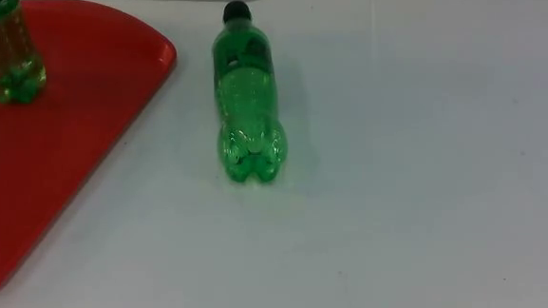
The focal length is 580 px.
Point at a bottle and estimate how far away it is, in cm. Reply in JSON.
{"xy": [254, 147], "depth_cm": 47.8}
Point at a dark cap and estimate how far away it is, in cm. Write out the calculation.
Position in the image: (236, 9)
Endpoints: (223, 13), (248, 9)
Apparent size = √((248 - 223)² + (13 - 9)²) = 25 px
Actual size ≈ 2.7 cm
Distance from the camera = focal length · actual size / apparent size = 580 · 2.7 / 25 = 62.6 cm
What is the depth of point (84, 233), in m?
0.485
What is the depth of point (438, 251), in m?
0.457
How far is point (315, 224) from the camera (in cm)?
47.9
